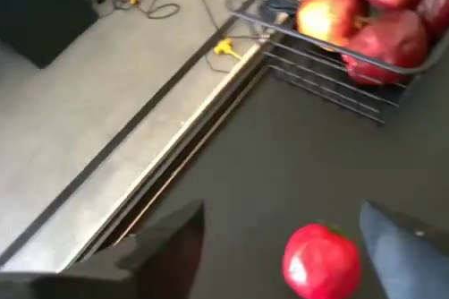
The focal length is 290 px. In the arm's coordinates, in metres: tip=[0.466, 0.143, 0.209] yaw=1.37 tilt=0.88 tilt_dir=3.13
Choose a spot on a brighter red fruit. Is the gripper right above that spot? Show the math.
Brighter red fruit: pixel (320, 265)
Where the gripper would land: (312, 270)
Gap right in the image: about 0.007 m
Gap up in the image: about 0.004 m
Image right, in the arm's axes = (cos(yaw), sin(yaw)) = (cos(1.37), sin(1.37)) = (0.199, 0.980)
Image up, in the arm's axes = (-sin(yaw), cos(yaw)) = (-0.980, 0.199)
Move = gap right * image right + gap up * image up = 0.007 * (0.199, 0.980) + 0.004 * (-0.980, 0.199) = (-0.003, 0.008) m
Goal = tip + move = (0.466, 0.143) + (-0.003, 0.008) = (0.463, 0.151) m
Length of the move = sqrt((-0.003)^2 + 0.008^2) = 0.009 m
Lined up (within 0.02 m)? 0.009 < 0.02, so yes
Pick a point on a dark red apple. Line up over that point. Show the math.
Dark red apple: pixel (390, 41)
Where the gripper would land: (312, 270)
Gap right in the image: about 0.103 m
Gap up in the image: about 0.220 m
Image right, in the arm's axes = (cos(yaw), sin(yaw)) = (cos(1.37), sin(1.37)) = (0.199, 0.980)
Image up, in the arm's axes = (-sin(yaw), cos(yaw)) = (-0.980, 0.199)
Move = gap right * image right + gap up * image up = 0.103 * (0.199, 0.980) + 0.220 * (-0.980, 0.199) = (-0.195, 0.145) m
Goal = tip + move = (0.466, 0.143) + (-0.195, 0.145) = (0.271, 0.288) m
Length of the move = sqrt((-0.195)^2 + 0.145^2) = 0.243 m
Already lined up (within 0.02 m)? 0.243 >= 0.02, so no
